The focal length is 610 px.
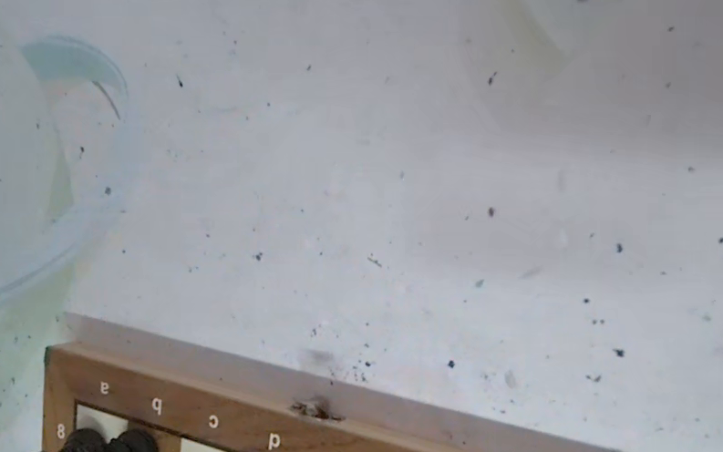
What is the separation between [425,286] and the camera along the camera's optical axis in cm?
20.2

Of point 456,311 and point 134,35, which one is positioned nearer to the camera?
point 456,311

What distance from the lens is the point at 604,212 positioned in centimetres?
18.3

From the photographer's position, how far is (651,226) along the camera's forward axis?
0.18 m

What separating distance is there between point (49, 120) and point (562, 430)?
22.8 centimetres

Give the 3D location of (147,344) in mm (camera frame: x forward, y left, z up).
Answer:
(244, 87, -46)

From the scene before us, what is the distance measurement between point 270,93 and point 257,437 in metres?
0.11

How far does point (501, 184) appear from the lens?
0.20 metres

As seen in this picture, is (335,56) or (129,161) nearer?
(335,56)

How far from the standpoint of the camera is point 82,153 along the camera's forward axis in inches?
10.15

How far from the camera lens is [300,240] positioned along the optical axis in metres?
0.22

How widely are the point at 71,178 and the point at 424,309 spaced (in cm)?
15.7

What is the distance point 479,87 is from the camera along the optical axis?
19.9 cm

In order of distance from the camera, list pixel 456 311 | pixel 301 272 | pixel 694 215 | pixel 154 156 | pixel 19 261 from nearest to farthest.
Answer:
1. pixel 694 215
2. pixel 456 311
3. pixel 301 272
4. pixel 154 156
5. pixel 19 261

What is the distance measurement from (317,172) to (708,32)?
0.12 meters

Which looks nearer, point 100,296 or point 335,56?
point 335,56

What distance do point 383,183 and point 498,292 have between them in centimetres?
5.1

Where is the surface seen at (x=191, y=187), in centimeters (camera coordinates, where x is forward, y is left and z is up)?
(23.8, 6.4, 1.1)

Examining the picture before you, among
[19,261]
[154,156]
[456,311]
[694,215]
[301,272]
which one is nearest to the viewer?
[694,215]

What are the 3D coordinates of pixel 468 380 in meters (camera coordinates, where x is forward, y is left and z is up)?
(0.195, -0.035, -0.048)

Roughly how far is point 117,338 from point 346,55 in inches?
5.47

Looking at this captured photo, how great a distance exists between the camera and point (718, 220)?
172mm

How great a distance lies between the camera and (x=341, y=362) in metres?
0.21
